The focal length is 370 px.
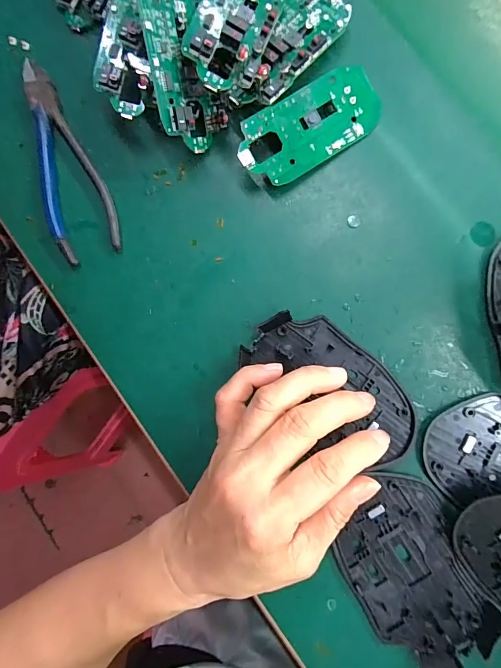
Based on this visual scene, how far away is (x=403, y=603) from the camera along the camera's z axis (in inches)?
8.96

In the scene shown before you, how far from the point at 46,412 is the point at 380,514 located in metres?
0.582

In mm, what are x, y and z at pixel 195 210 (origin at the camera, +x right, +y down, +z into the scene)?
(-38, -85, 255)

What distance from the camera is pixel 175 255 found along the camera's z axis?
0.257 metres

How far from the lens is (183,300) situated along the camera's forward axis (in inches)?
10.07

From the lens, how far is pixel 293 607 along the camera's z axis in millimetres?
236

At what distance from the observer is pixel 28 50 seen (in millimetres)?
276

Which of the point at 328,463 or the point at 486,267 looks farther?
the point at 486,267

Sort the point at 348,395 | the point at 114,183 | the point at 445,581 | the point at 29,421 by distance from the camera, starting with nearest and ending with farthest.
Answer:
the point at 348,395
the point at 445,581
the point at 114,183
the point at 29,421

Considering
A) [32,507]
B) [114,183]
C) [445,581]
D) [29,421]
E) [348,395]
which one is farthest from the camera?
[32,507]

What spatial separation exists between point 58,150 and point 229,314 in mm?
170

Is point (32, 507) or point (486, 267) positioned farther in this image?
point (32, 507)

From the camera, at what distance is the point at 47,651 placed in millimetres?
217

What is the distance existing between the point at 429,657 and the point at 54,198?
0.379 metres

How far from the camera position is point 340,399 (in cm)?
19.4

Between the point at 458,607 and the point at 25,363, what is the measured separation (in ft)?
1.457

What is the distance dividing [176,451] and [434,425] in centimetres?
16.7

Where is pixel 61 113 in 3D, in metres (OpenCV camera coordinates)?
(-0.135, -0.157, 0.266)

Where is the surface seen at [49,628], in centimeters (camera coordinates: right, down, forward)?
(-12.0, 17.6, 22.3)

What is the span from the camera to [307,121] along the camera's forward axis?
0.240m

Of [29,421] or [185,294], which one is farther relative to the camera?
[29,421]

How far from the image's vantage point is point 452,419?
23.1 cm

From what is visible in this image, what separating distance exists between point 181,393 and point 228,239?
0.358 ft
